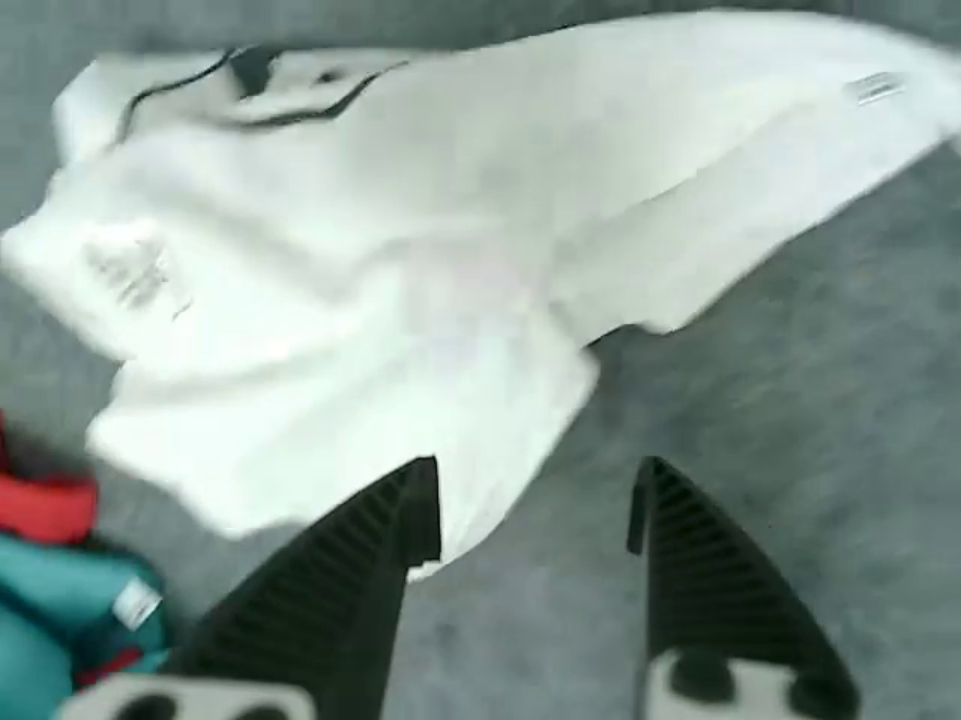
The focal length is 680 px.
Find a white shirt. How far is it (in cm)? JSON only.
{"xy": [376, 255], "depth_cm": 24.9}
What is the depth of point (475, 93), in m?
0.24
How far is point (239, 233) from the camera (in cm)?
24.9
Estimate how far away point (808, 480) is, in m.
0.24
